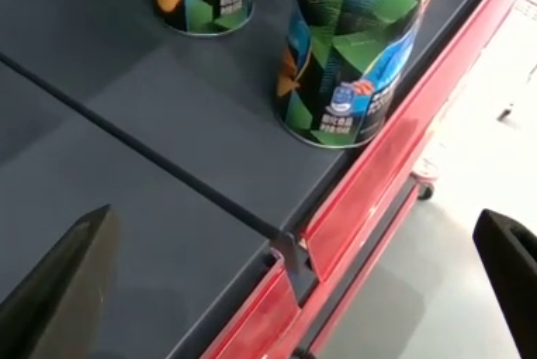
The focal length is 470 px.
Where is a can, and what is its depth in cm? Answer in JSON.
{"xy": [354, 19], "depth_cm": 19.8}
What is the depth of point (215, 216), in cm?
23.2
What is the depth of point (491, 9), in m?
0.365
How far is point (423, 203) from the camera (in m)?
1.437
